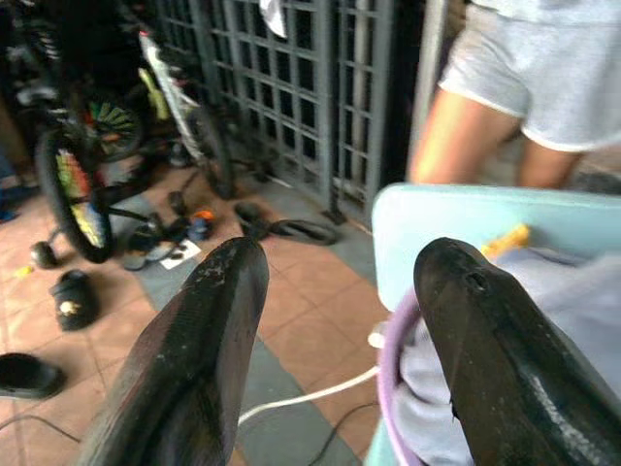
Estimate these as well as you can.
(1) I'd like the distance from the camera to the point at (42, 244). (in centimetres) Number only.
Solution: 120.1
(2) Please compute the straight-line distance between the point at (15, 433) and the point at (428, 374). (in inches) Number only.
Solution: 39.7
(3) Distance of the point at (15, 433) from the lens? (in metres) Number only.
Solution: 0.870
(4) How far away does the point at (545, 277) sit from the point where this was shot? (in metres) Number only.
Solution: 0.280
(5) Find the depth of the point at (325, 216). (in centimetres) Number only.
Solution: 131.9
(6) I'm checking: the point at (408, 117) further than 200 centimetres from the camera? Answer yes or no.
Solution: No.
